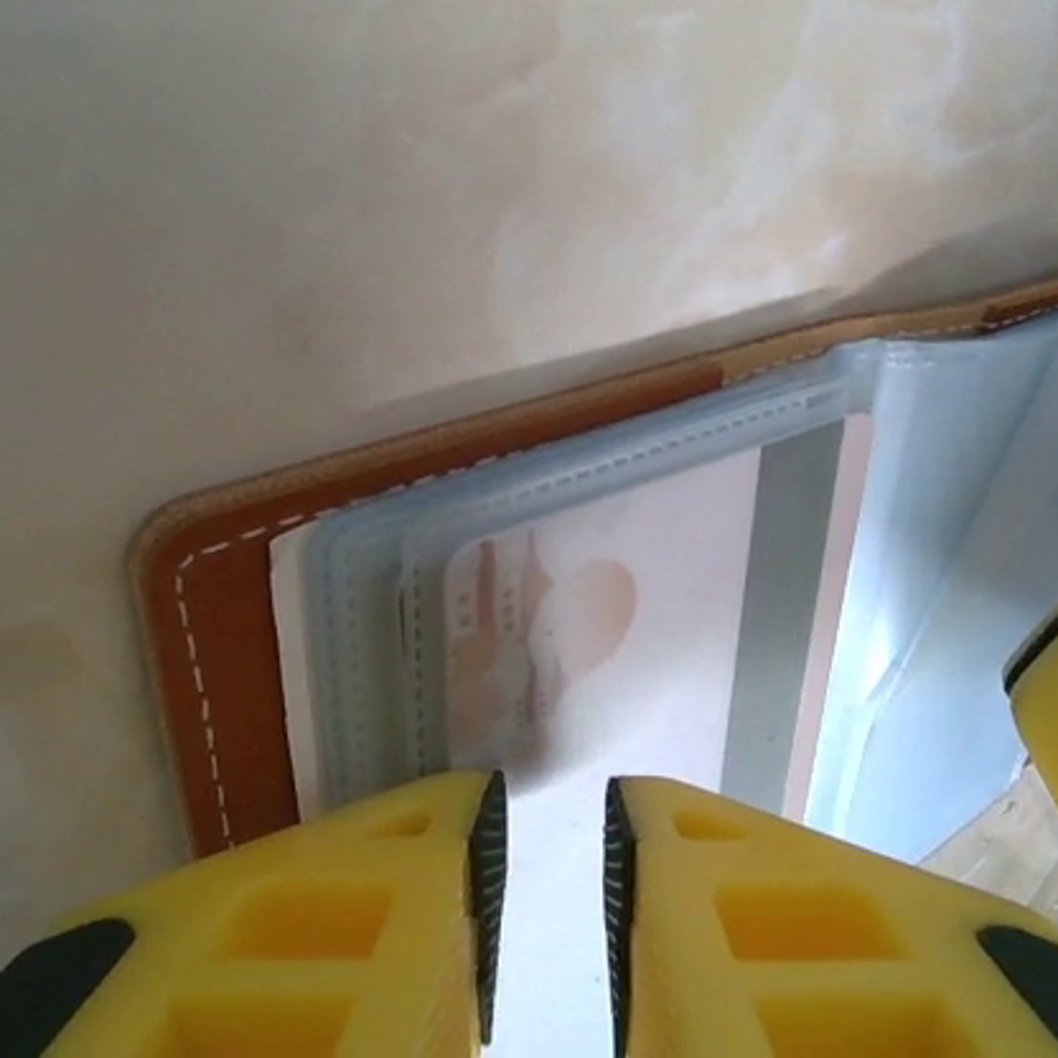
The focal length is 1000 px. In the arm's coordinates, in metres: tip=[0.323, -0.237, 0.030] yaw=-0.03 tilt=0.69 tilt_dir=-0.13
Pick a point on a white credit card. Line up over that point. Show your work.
White credit card: pixel (614, 601)
Where the gripper would land: (500, 768)
Error right in the picture ≈ 0.014 m
Error up in the picture ≈ 0.014 m
Picture right, in the arm's axes = (cos(yaw), sin(yaw)) = (cos(-0.03), sin(-0.03)) = (1.000, -0.030)
Picture up, in the arm's axes = (-sin(yaw), cos(yaw)) = (0.030, 1.000)
Move = error right × picture right + error up × picture up = 0.014 × (1.000, -0.030) + 0.014 × (0.030, 1.000) = (0.014, 0.014) m
New position = tip + move = (0.323, -0.237) + (0.014, 0.014) = (0.337, -0.223) m
Distance to move = √(0.014² + 0.014²) = 0.01980 m
Lined up already (within 0.02 m)? 0.01980 < 0.02, so yes
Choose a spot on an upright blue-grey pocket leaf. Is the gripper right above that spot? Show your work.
Upright blue-grey pocket leaf: pixel (995, 525)
Where the gripper would land: (500, 768)
Error right in the picture ≈ 0.086 m
Error up in the picture ≈ -0.005 m (as if seen from straight overhead; perspective puts the point's pixel above the landing spot)
Picture right, in the arm's axes = (cos(yaw), sin(yaw)) = (cos(-0.03), sin(-0.03)) = (1.000, -0.030)
Picture up, in the arm's axes = (-sin(yaw), cos(yaw)) = (0.030, 1.000)
Move = error right × picture right + error up × picture up = 0.086 × (1.000, -0.030) + (-0.005) × (0.030, 1.000) = (0.086, -0.008) m
New position = tip + move = (0.323, -0.237) + (0.086, -0.008) = (0.409, -0.245) m
Distance to move = √(0.086² + (-0.008)²) = 0.086 m
Lined up (within 0.02 m)? 0.086 ≥ 0.02, so no
